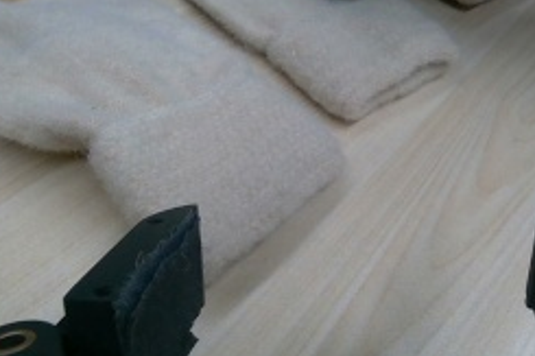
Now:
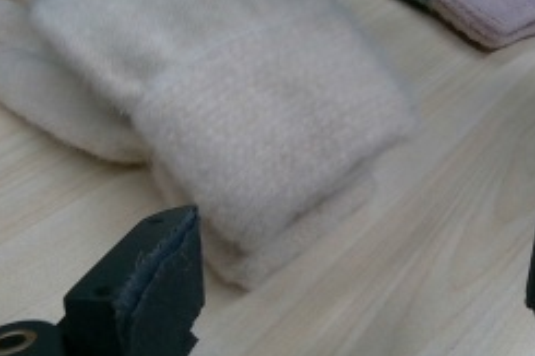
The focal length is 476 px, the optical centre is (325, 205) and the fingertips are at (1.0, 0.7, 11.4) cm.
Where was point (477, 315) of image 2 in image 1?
[460, 296]
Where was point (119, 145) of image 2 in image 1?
[49, 132]
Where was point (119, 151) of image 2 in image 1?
[51, 140]
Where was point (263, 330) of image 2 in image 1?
[225, 327]
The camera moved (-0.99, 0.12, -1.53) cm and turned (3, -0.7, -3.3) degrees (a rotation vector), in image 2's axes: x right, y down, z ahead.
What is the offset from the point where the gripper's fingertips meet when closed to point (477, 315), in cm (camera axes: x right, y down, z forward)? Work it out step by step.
Match in image 1: (460, 296)
Lens distortion: small
Corrected for the turn = (460, 296) rotated by (-3, 0.7, 3.3) degrees = (462, 330)
Shift in x = 462 - 477 = -15 px
Pixels from centre = 462 - 325 = 137 px
Depth = (focal length × move right - pixels from centre × move ahead) / shift = (476 × (-0.99) - 137 × (-1.53)) / (-15) = (-471.24 - (-209.61)) / (-15) = -261.63 / (-15) = 17.4 cm
Right of the camera = (x - centre x) × depth / focal length = (477 - 325) × 17.4 / 476 = 5.6 cm
Down from the camera = (y - centre y) × depth / focal length = (315 - 205) × 17.4 / 476 = 4.0 cm
Offset = (right, down, depth) - fingertips = (5.6, 4.0, 17.4) - (1.0, 0.7, 11.4) = (4.6, 3.3, 6.0) cm
Between the fingers? no
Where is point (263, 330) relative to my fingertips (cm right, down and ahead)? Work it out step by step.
Match in image 1: (225, 327)
Lens distortion: small
Corrected for the turn = (225, 327) rotated by (-3, 0.7, 3.3) degrees = (222, 348)
Shift in x = 222 - 263 = -41 px
Pixels from centre = 222 - 325 = -103 px
Depth = (focal length × move right - pixels from centre × move ahead) / shift = (476 × (-0.99) - (-103) × (-1.53)) / (-41) = (-471.24 - 157.59) / (-41) = -628.83 / (-41) = 15.3 cm
Right of the camera = (x - centre x) × depth / focal length = (263 - 325) × 15.3 / 476 = -2.0 cm
Down from the camera = (y - centre y) × depth / focal length = (330 - 205) × 15.3 / 476 = 4.0 cm
Offset = (right, down, depth) - fingertips = (-2.0, 4.0, 15.3) - (1.0, 0.7, 11.4) = (-3.0, 3.3, 3.9) cm
Between the fingers? no
